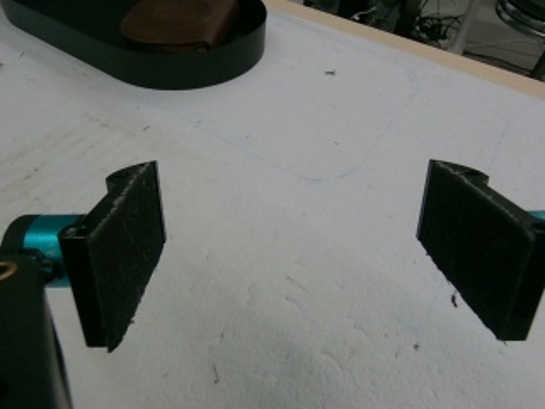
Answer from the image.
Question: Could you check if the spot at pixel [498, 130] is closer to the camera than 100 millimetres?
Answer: nope

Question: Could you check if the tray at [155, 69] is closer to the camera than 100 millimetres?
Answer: nope

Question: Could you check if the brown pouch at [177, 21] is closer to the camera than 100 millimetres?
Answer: nope

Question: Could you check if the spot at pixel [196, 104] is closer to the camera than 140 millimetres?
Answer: nope

